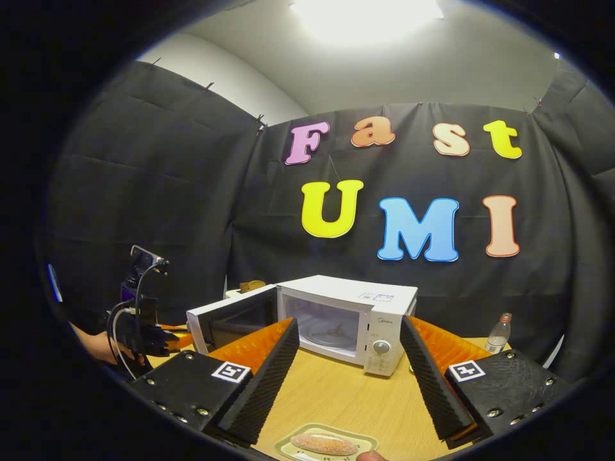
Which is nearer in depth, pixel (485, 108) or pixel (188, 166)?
pixel (485, 108)
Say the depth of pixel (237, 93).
1.68 m
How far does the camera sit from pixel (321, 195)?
1.03 m
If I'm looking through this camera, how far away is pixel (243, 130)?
1.51 m
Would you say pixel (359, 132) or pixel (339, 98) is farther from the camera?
pixel (339, 98)
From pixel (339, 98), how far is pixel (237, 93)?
1.34 m
